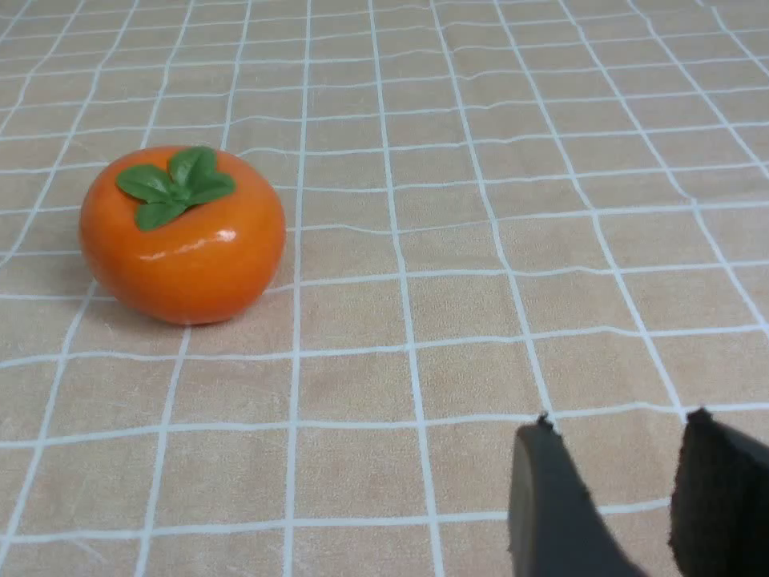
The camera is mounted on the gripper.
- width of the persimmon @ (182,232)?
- From the image, the width of the persimmon @ (182,232) is estimated at 8.3 cm.
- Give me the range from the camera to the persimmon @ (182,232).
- Relative to the camera, the persimmon @ (182,232) sits at a depth of 28.0 cm.
